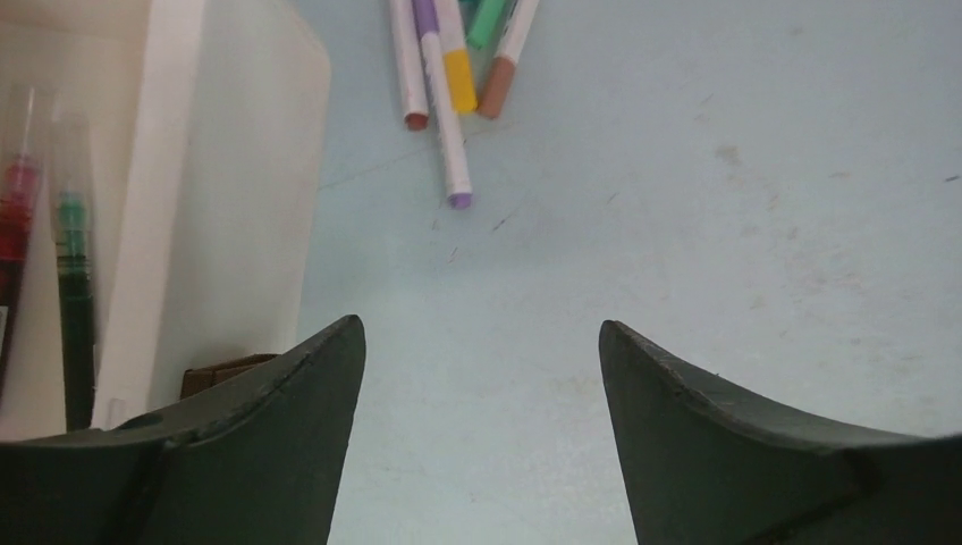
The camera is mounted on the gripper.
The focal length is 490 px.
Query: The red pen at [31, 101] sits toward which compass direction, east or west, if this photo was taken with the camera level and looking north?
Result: west
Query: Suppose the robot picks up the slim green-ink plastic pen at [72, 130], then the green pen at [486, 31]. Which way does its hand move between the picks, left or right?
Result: right
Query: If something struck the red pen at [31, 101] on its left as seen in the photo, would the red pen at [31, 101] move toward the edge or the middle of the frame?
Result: the middle
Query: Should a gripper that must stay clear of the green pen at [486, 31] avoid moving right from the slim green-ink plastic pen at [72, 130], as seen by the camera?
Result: yes
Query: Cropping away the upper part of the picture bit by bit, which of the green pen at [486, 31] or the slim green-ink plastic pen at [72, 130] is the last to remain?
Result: the slim green-ink plastic pen
